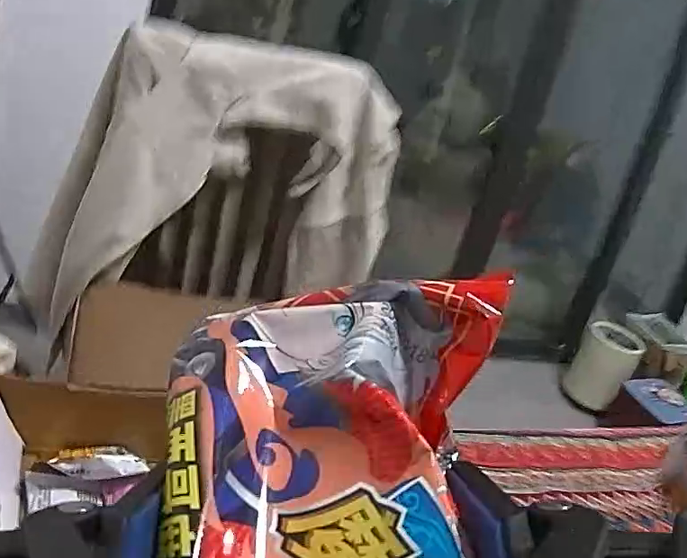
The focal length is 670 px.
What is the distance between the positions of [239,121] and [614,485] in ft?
2.61

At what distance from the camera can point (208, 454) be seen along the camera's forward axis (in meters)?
0.12

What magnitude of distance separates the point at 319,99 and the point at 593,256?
167.6cm

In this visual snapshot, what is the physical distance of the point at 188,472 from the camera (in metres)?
0.12

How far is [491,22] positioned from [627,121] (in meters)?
0.66

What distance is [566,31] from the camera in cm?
195.7

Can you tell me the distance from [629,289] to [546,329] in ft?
1.35

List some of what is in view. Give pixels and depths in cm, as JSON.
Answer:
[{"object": "red chip bag", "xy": [323, 478], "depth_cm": 12.1}]

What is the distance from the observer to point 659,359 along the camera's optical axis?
2.21 m

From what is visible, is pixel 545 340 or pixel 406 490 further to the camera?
pixel 545 340

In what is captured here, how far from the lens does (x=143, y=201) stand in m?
1.06

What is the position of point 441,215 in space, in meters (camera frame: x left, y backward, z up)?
(-0.320, -2.180, 0.208)

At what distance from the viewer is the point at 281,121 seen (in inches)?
43.28

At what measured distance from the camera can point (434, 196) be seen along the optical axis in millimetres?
2147

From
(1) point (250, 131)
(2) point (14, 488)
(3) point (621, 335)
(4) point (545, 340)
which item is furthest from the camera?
(4) point (545, 340)

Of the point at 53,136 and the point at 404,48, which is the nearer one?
the point at 53,136

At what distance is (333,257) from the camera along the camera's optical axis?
1.21 meters

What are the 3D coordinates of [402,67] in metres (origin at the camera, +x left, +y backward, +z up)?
(-0.175, -1.922, 0.624)
